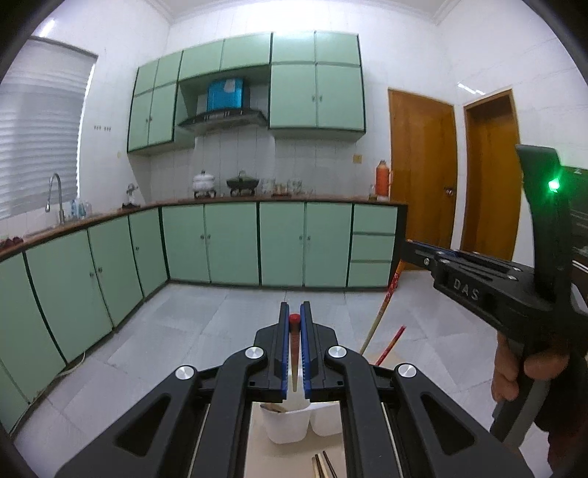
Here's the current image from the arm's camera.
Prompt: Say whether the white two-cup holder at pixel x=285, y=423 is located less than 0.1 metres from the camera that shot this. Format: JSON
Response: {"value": false}

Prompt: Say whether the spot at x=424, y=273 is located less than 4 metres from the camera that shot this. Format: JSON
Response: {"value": true}

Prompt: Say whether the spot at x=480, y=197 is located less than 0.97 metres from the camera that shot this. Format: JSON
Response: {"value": false}

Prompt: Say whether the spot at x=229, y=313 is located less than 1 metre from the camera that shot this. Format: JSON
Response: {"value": false}

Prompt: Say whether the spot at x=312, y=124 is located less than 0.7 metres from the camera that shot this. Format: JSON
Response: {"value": false}

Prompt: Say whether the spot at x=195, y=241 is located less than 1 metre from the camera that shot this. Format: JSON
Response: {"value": false}

